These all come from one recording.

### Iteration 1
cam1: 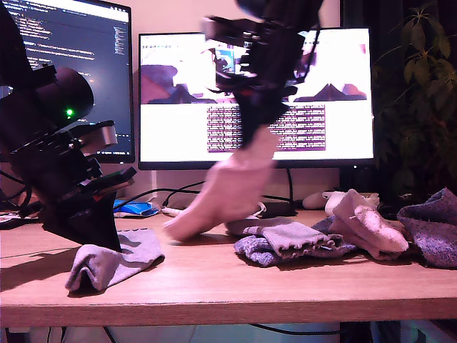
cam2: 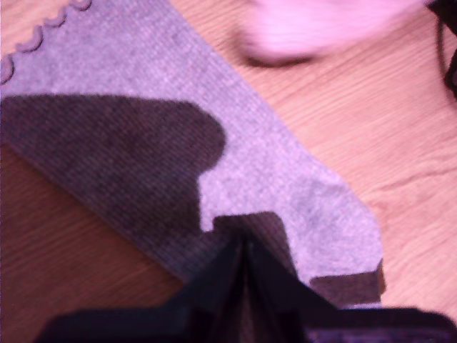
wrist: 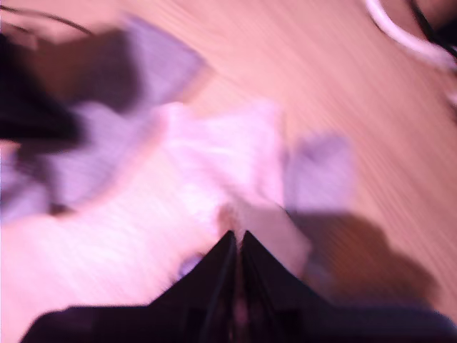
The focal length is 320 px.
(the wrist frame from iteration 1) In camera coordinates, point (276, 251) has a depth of twenty-six centimetres.

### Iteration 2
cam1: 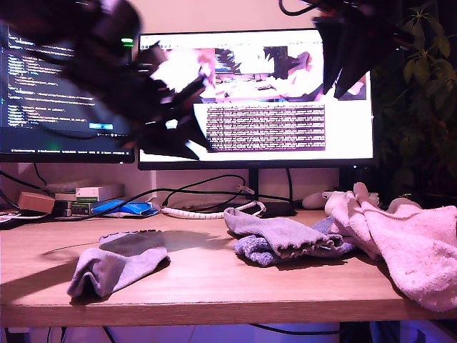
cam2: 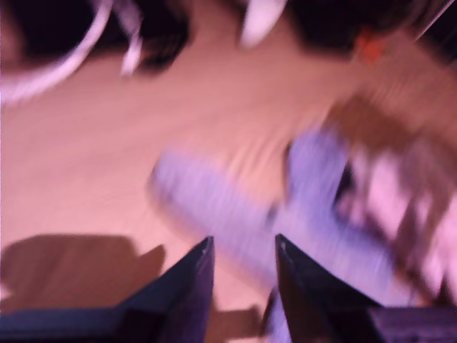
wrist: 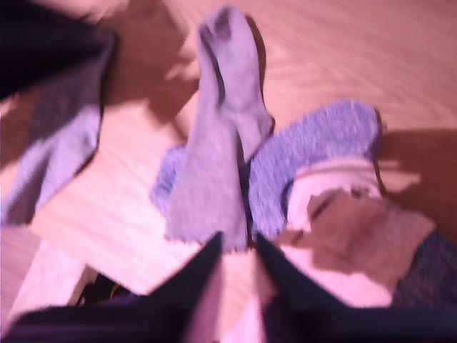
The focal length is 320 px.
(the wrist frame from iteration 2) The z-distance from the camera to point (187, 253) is thirty-three centimetres.
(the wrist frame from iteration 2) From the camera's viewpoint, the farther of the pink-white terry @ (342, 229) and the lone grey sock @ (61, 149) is the lone grey sock.
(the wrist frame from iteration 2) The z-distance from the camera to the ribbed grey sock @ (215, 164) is twenty-eight centimetres.
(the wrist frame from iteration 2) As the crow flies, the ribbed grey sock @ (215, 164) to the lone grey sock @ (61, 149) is nineteen centimetres.
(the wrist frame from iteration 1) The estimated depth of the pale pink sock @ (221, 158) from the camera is twenty-seven centimetres.
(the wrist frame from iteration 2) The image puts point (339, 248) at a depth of twenty-five centimetres.
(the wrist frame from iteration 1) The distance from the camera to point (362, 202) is twenty-seven centimetres.
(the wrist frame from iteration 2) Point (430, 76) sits thirty-one centimetres from the camera.
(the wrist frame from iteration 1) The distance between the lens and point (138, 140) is twenty-six centimetres.
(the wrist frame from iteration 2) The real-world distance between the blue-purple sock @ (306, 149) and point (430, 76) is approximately fourteen centimetres.
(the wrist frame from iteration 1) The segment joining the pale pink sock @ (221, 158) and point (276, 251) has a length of nine centimetres.
